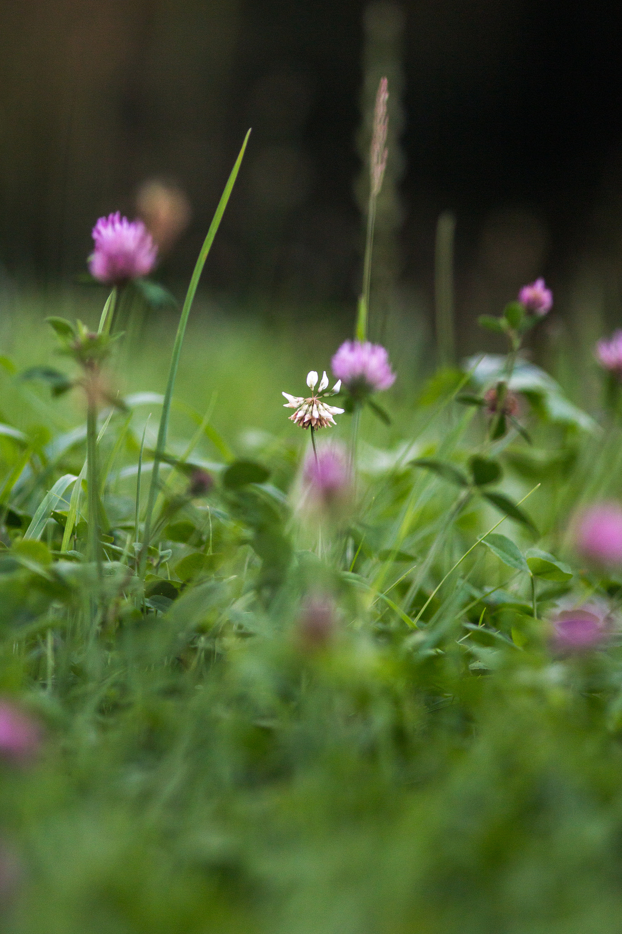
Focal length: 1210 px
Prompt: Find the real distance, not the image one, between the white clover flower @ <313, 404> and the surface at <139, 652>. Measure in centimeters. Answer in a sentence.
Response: The white clover flower @ <313, 404> and the surface at <139, 652> sit about 11.1 cm from each other.

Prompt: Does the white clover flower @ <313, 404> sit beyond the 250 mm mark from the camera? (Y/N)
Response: Y

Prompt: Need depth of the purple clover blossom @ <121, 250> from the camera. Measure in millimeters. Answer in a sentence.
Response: The camera sees the purple clover blossom @ <121, 250> at a depth of 426 mm.

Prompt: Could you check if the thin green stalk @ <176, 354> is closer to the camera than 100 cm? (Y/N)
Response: Y

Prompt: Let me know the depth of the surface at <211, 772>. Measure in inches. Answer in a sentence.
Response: In camera coordinates, the surface at <211, 772> has a depth of 14.2 in.

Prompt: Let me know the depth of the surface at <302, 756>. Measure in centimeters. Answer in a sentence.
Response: The surface at <302, 756> lies at roughly 37.0 cm from the camera.

